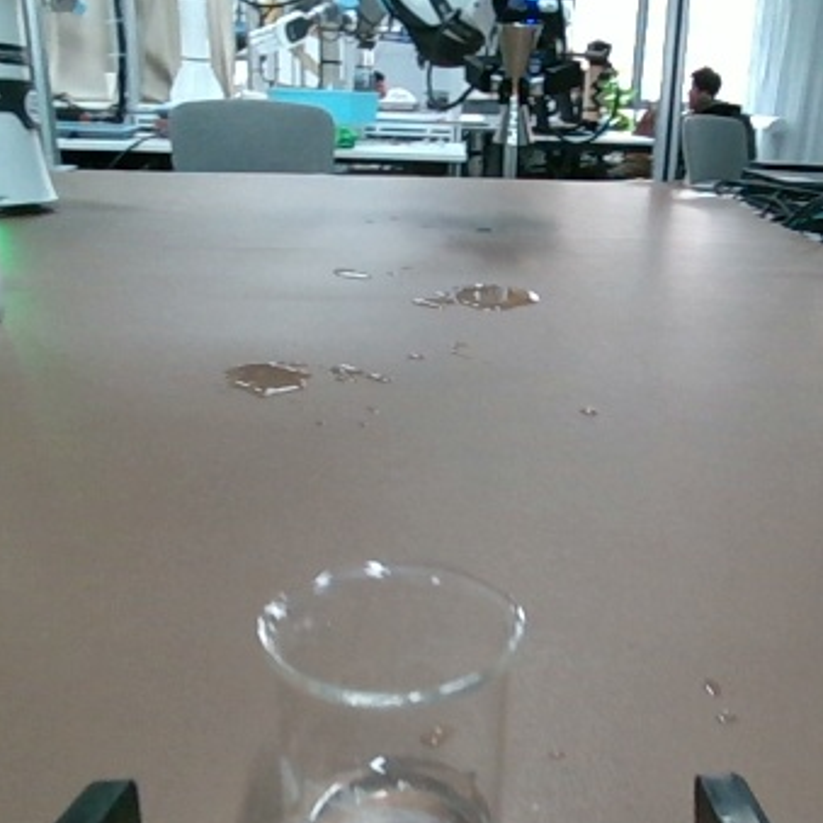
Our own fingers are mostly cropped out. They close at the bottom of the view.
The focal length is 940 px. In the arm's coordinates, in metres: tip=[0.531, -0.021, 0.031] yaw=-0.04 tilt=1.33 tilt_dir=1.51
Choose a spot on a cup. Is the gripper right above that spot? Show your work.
Cup: at (389, 654)
Spot straight below the gripper: (421, 787)
Offset right in the image ≈ -0.008 m
Offset up in the image ≈ 0.026 m
Image right, in the arm's axes = (cos(yaw), sin(yaw)) = (cos(-0.04), sin(-0.04)) = (0.999, -0.040)
Image up, in the arm's axes = (-sin(yaw), cos(yaw)) = (0.040, 0.999)
Move = offset right × image right + offset up × image up = -0.008 × (0.999, -0.040) + 0.026 × (0.040, 0.999) = (-0.007, 0.026) m
New position = tip + move = (0.531, -0.021) + (-0.007, 0.026) = (0.524, 0.005) m
Length of the move = √((-0.007)² + 0.026²) = 0.027 m
Lined up (within 0.02 m)? 0.027 ≥ 0.02, so no
